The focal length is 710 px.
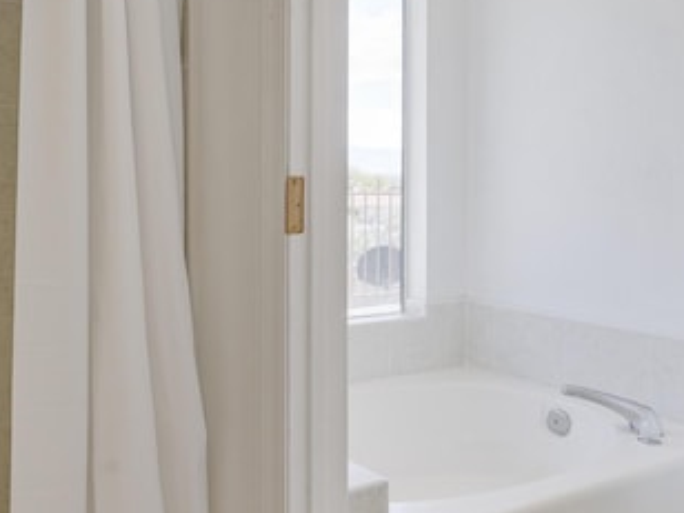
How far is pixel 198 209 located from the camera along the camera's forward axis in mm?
1398

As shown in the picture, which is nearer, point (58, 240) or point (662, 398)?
point (58, 240)

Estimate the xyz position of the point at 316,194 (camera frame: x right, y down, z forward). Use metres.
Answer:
(-0.05, -0.11, 1.23)

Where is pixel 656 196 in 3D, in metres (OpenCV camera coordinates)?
(1.14, -0.24, 2.90)

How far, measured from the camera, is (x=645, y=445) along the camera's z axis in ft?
8.98

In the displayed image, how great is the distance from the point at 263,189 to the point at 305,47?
0.25m

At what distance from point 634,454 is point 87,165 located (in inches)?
83.7

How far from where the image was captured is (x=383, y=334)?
3.24 m

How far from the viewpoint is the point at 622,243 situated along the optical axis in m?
3.01

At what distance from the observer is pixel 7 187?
215 cm

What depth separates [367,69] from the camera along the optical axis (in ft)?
10.4

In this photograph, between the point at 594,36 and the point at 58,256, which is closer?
the point at 58,256

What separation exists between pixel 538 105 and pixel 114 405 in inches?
96.4

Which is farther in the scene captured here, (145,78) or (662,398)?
(662,398)

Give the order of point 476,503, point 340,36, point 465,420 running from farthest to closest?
point 465,420, point 476,503, point 340,36

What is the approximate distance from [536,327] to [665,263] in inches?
23.4

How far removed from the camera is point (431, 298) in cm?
340

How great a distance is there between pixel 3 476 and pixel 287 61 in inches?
70.2

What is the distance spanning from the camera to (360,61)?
124 inches

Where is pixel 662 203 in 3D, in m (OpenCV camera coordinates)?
(1.15, -0.21, 2.88)

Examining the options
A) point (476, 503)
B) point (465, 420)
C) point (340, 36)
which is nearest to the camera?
point (340, 36)

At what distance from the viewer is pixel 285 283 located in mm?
1209

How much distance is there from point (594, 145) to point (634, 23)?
1.59ft
